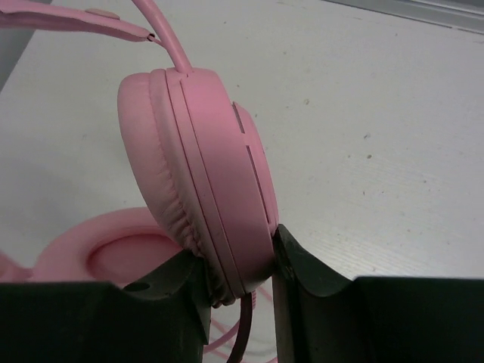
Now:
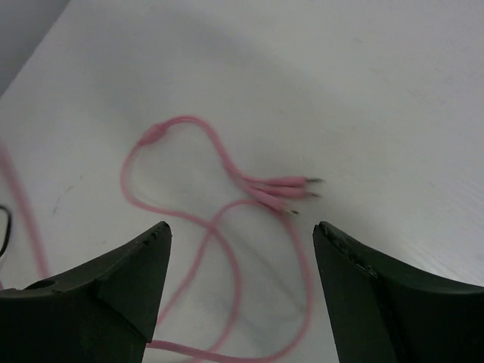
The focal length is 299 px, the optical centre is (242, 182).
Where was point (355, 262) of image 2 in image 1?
on the gripper
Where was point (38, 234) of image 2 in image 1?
out of view
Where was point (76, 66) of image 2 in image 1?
[15, 198]
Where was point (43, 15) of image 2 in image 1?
out of view
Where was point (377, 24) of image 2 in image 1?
[283, 142]
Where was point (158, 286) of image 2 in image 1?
on the gripper
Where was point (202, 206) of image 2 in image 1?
hidden
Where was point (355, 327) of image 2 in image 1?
on the gripper
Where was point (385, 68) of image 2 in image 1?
[296, 172]
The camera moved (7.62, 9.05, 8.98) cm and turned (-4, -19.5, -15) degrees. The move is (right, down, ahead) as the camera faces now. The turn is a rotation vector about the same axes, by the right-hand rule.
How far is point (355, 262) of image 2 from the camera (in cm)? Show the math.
In image 1: it moves with the camera, so can't triangulate
Depth by eye ≈ 9.4 cm
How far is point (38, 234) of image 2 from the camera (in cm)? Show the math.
In image 1: out of view, so can't triangulate
Depth by eye ≈ 36.6 cm
